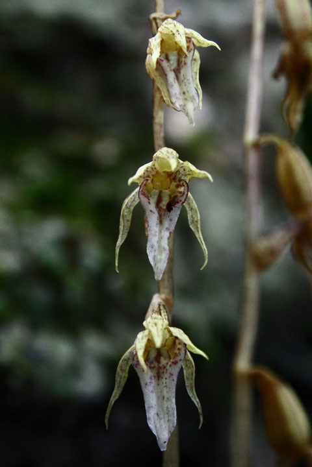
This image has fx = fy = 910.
Question: Distance between the middle flower located at (162, 204) and the slender flower stem located at (169, 269) please
Answer in a sentence.
Answer: The real-world distance between the middle flower located at (162, 204) and the slender flower stem located at (169, 269) is approximately 1.0 cm.

Question: What's the end-to-end length of the middle flower located at (162, 204)? Answer in a sentence.
Answer: Lengthwise, the middle flower located at (162, 204) comes in at around 1.8 cm.

Question: How long do you think the narrow white petal located at (125, 221) is? Answer in a sentence.
Answer: At its longest, the narrow white petal located at (125, 221) measures roughly 1.1 cm.

Question: What's the camera's distance to the narrow white petal located at (125, 221)? Answer in a sentence.
Answer: The image puts the narrow white petal located at (125, 221) at a depth of 12.0 cm.

Question: Depth estimate for the slender flower stem located at (169, 269), please. Answer in a sentence.
Answer: The camera depth at the slender flower stem located at (169, 269) is 12.6 cm.

Question: How long is the orchid flower located at (158, 370) physically? Answer in a sentence.
Answer: In real life, the orchid flower located at (158, 370) is about 2.0 cm long.

